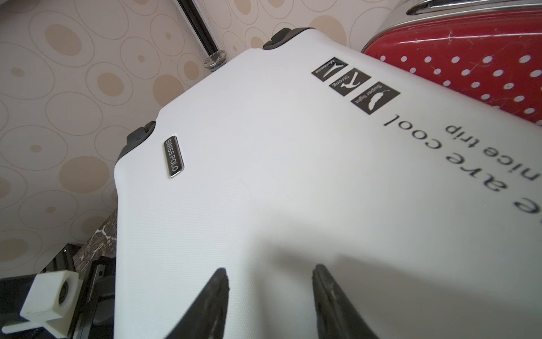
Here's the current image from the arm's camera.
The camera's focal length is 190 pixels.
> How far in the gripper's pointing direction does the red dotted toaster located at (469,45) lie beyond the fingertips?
~15.9 centimetres
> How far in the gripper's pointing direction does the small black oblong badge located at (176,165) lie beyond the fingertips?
~10.2 centimetres
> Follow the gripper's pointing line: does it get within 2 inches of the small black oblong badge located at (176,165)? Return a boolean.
false
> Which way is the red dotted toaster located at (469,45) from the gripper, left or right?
right
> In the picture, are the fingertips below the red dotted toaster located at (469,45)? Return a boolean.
true
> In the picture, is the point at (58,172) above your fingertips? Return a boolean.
true
